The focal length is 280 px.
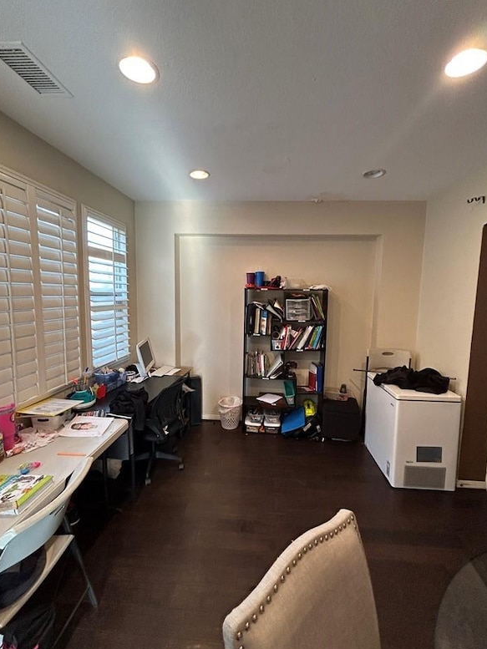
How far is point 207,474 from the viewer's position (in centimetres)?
253

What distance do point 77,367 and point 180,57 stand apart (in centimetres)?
228

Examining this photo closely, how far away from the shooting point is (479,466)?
2.31 meters

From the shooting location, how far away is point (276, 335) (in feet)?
10.6

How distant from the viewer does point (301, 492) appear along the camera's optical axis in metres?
2.28

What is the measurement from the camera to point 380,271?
314cm

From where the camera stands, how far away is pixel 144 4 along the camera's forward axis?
3.43 feet

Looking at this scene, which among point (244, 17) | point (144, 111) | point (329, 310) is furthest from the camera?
point (329, 310)

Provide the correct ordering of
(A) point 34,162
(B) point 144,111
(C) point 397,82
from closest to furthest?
(C) point 397,82, (B) point 144,111, (A) point 34,162

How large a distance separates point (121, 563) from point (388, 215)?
12.5 feet

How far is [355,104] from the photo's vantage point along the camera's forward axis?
1518 millimetres

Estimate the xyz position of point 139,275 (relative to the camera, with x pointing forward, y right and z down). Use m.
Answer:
(3.47, -1.28, -0.61)

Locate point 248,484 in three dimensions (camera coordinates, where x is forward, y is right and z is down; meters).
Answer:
(2.38, 0.05, 1.37)

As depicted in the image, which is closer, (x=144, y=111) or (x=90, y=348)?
(x=144, y=111)

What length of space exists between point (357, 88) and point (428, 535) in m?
2.77

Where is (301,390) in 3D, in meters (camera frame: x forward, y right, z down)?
(3.34, 0.72, 0.79)

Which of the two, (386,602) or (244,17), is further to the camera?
(386,602)

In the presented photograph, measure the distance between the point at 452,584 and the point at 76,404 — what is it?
2.39 m

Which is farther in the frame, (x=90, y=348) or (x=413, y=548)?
(x=90, y=348)

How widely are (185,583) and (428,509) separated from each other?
1.82m

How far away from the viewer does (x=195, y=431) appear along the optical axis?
334cm

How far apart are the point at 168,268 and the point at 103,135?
160 centimetres

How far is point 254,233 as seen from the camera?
10.7ft
